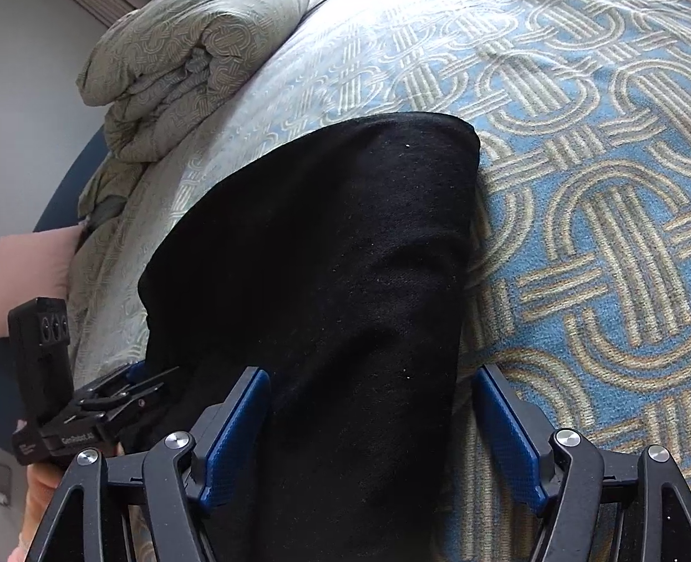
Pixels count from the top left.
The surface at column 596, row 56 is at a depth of 13.1 centimeters.
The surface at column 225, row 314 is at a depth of 19.9 centimeters.
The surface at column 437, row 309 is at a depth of 11.3 centimeters.
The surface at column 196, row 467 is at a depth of 7.1 centimeters.
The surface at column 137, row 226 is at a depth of 66.7 centimeters.
